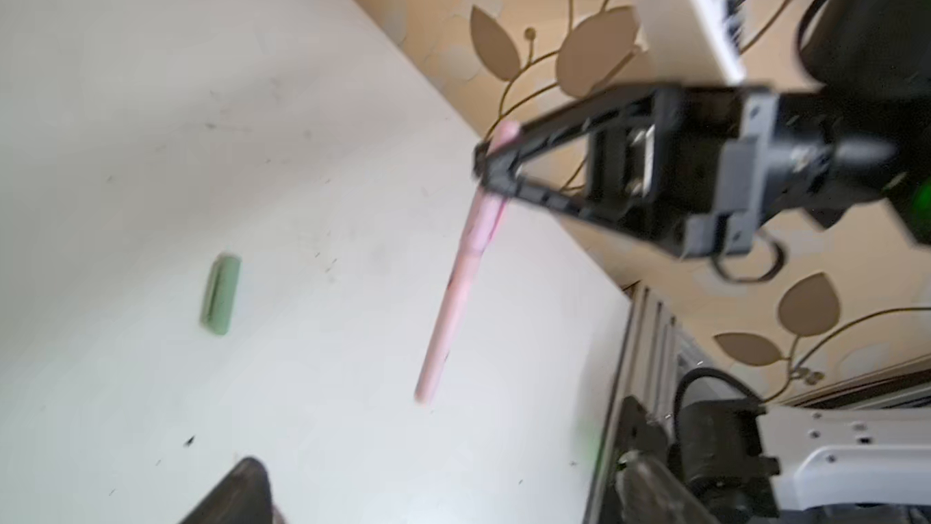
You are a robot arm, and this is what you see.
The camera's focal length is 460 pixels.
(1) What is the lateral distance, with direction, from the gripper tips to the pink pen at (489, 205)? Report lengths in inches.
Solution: Right: 0.7 inches
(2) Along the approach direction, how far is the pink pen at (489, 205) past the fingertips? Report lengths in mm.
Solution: Around 137 millimetres
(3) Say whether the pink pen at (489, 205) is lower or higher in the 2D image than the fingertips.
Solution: Higher
